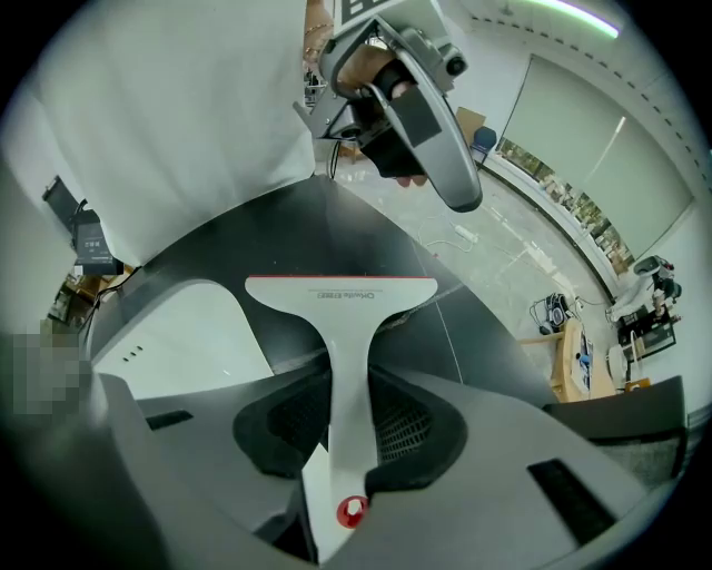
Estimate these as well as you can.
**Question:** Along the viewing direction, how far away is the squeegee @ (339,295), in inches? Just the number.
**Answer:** 4.3

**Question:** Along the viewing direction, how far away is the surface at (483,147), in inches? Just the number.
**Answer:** 81.7

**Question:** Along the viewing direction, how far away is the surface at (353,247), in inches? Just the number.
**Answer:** 6.7

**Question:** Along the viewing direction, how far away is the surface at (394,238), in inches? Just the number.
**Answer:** 7.1

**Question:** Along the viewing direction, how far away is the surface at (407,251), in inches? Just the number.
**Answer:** 6.8

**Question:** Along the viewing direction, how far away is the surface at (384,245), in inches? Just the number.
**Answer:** 6.8

